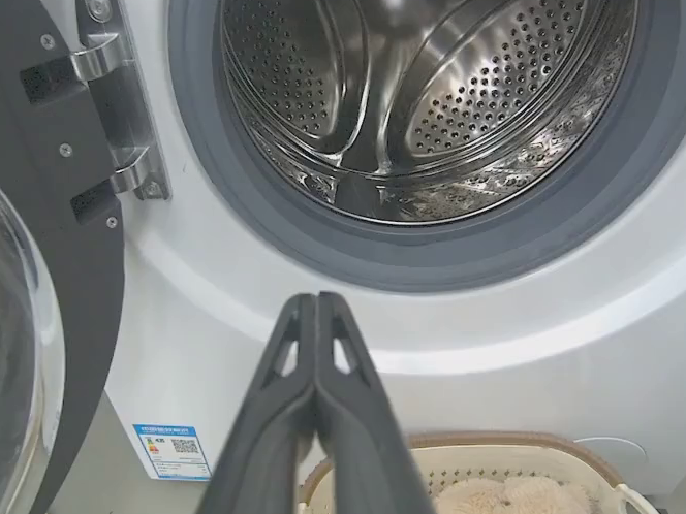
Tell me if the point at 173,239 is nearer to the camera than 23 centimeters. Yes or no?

no

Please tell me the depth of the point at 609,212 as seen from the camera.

37.2 centimeters

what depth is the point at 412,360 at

45.7 centimeters

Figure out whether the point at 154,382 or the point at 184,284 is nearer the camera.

the point at 184,284

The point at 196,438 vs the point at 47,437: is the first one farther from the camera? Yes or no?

yes

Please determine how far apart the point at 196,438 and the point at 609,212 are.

44.9 centimeters

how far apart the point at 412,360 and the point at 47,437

30.4 centimeters

